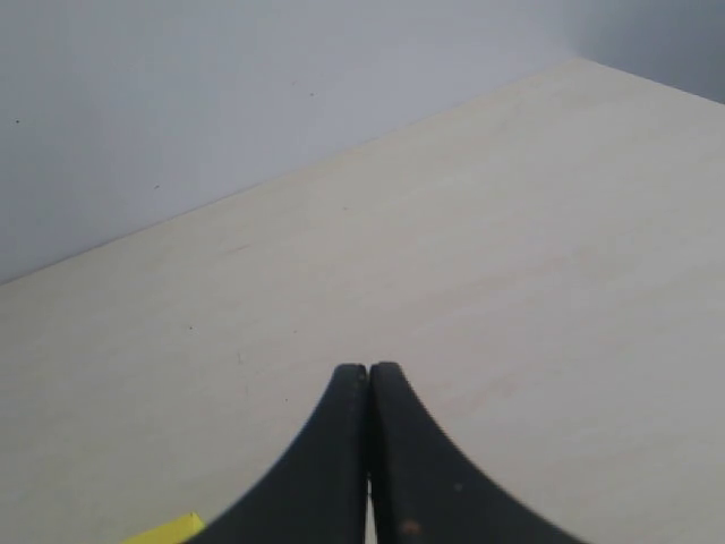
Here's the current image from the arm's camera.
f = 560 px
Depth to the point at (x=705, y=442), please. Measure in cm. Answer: 26.3
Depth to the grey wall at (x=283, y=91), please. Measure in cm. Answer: 62.8
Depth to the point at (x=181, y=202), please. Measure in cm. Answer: 66.2
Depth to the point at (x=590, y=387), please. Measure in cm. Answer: 30.5
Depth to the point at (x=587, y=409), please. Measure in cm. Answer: 29.5
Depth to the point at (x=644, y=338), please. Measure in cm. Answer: 32.2
